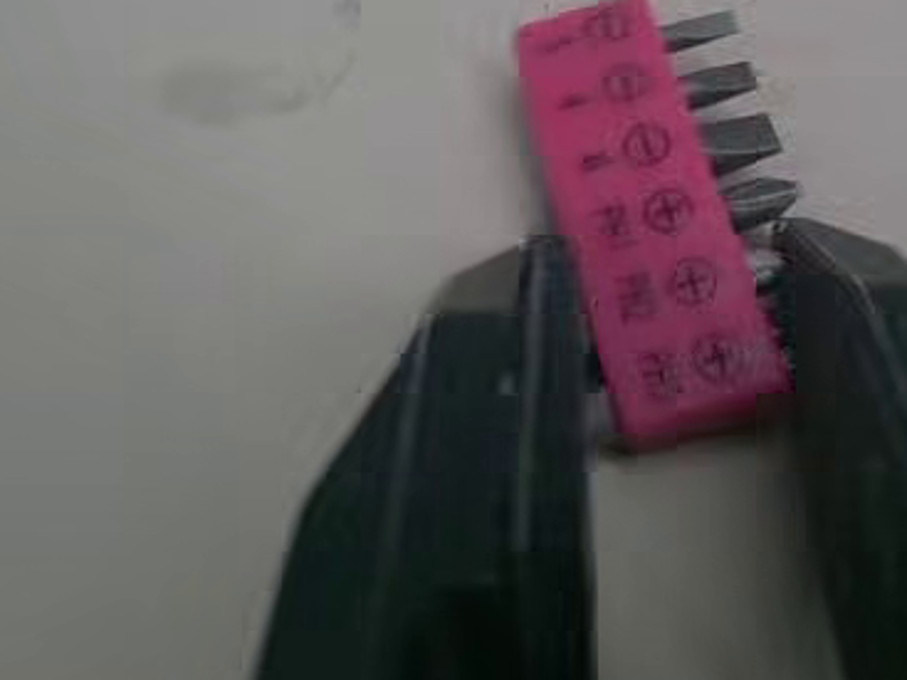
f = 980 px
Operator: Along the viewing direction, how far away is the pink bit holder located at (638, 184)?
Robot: About 9.7 centimeters.
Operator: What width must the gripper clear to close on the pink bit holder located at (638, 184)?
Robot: About 1.5 centimeters.
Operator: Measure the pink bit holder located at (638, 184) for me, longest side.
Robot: About 4.7 centimeters.
